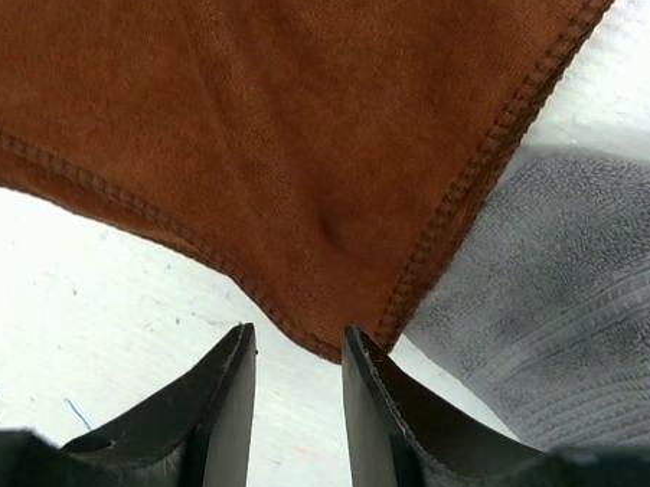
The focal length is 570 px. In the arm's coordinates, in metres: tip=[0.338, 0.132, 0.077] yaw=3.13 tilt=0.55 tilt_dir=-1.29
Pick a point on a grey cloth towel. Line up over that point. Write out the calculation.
Grey cloth towel: pixel (590, 306)
Going straight down, the gripper lands at: (323, 275)
Error right in the picture ≈ 0.084 m
Error up in the picture ≈ -0.001 m
Picture right, in the arm's axes = (cos(yaw), sin(yaw)) = (cos(3.13), sin(3.13)) = (-1.000, 0.012)
Picture up, in the arm's axes = (-sin(yaw), cos(yaw)) = (-0.012, -1.000)
Move = error right · picture right + error up · picture up = 0.084 · (-1.000, 0.012) + (-0.001) · (-0.012, -1.000) = (-0.084, 0.002) m
Goal = tip + move = (0.338, 0.132) + (-0.084, 0.002) = (0.254, 0.134) m
Length of the move = √((-0.084)² + 0.002²) = 0.084 m
Lined up to begin with (within 0.02 m)? 0.084 ≥ 0.02, so no
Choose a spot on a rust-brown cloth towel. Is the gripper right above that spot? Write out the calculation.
Rust-brown cloth towel: pixel (296, 100)
Going straight down, the gripper lands at: (323, 275)
Error right in the picture ≈ -0.011 m
Error up in the picture ≈ 0.058 m
Picture right, in the arm's axes = (cos(yaw), sin(yaw)) = (cos(3.13), sin(3.13)) = (-1.000, 0.012)
Picture up, in the arm's axes = (-sin(yaw), cos(yaw)) = (-0.012, -1.000)
Move = error right · picture right + error up · picture up = -0.011 · (-1.000, 0.012) + 0.058 · (-0.012, -1.000) = (0.010, -0.058) m
Goal = tip + move = (0.338, 0.132) + (0.010, -0.058) = (0.348, 0.074) m
Length of the move = √(0.010² + (-0.058)²) = 0.059 m
Lined up (within 0.02 m)? 0.059 ≥ 0.02, so no
